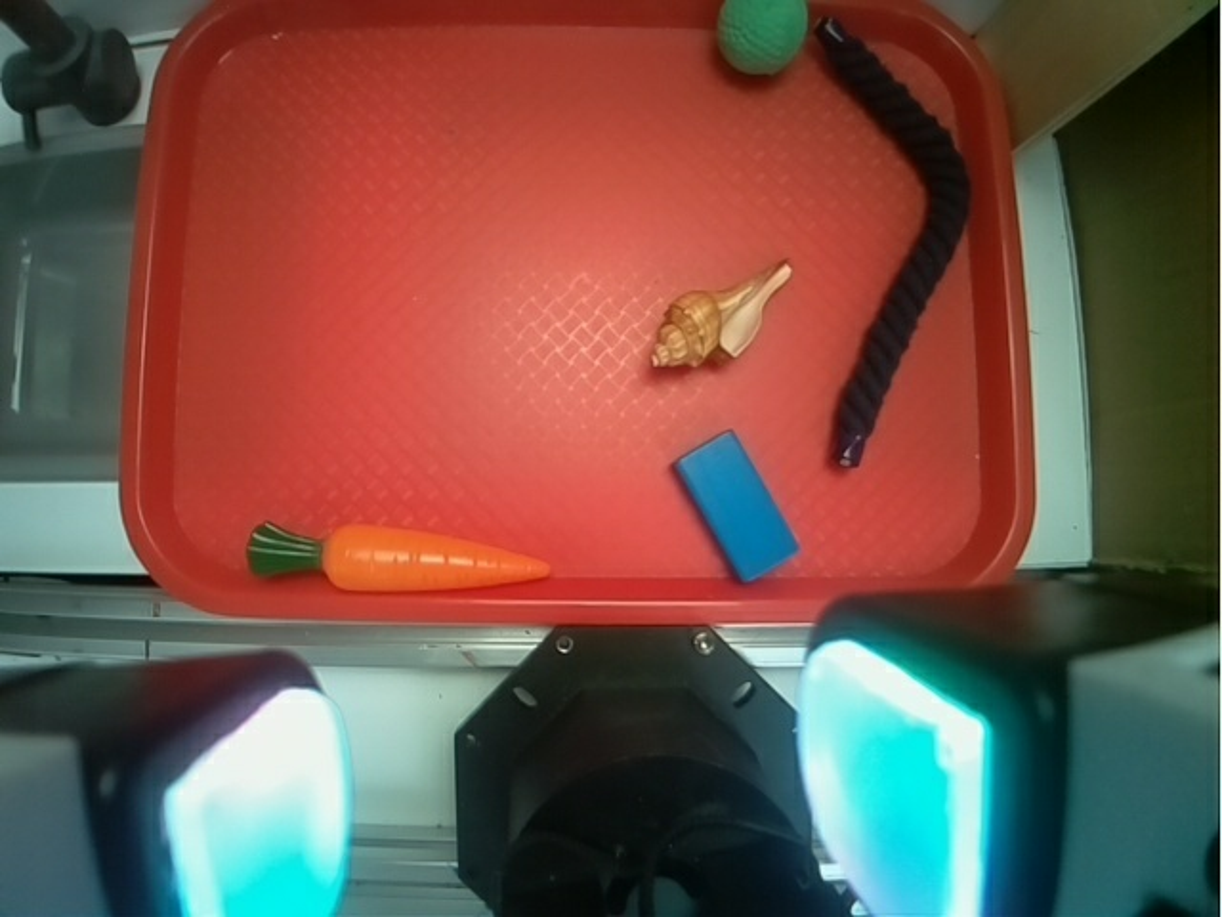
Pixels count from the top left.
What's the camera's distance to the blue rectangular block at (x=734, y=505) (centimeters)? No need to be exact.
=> It's 28 centimeters away.
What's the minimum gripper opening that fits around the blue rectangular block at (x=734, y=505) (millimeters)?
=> Probably around 32 millimeters.
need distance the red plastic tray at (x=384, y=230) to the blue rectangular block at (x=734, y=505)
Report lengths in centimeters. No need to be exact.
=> About 20 centimeters, straight-line.
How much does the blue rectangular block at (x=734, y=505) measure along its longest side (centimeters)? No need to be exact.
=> Around 6 centimeters long.
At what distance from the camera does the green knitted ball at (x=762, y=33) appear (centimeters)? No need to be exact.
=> I'd estimate 27 centimeters.
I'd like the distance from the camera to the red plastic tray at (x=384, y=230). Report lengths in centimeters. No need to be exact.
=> The depth is 29 centimeters.
